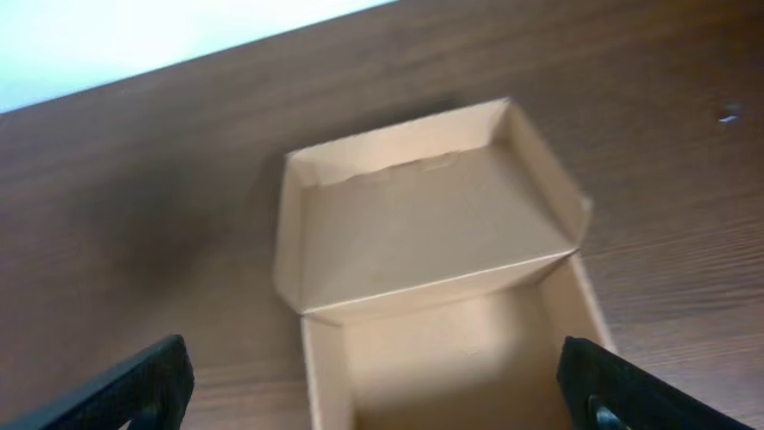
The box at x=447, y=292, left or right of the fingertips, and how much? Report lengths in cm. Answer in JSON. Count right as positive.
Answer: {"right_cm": 5.3}
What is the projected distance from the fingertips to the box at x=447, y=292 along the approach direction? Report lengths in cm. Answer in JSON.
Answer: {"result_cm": 18.0}
